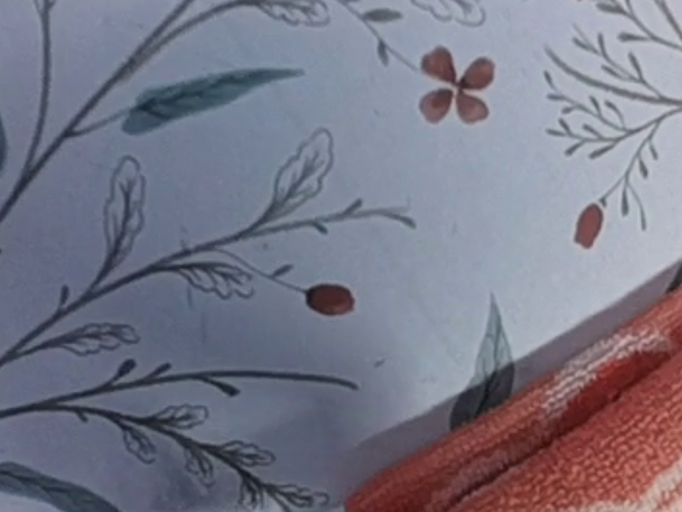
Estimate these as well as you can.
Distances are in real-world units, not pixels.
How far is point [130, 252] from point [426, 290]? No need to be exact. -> 5 cm
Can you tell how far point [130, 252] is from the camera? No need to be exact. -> 11 cm
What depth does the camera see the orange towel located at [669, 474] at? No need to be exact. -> 10 cm
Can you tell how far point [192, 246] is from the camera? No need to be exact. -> 11 cm
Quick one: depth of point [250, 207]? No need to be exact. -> 11 cm
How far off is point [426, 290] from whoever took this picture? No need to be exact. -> 11 cm
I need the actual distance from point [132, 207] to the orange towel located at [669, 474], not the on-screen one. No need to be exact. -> 10 cm
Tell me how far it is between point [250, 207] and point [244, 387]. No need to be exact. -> 3 cm
